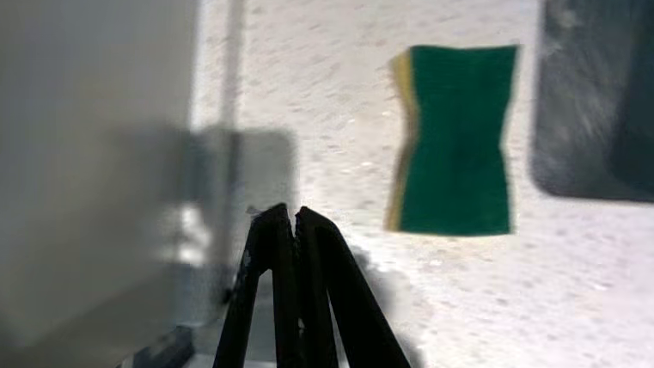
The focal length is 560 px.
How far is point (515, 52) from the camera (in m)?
0.277
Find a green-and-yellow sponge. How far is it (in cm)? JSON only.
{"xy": [452, 140], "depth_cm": 28.1}
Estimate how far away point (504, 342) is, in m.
0.282
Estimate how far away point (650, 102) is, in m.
0.478
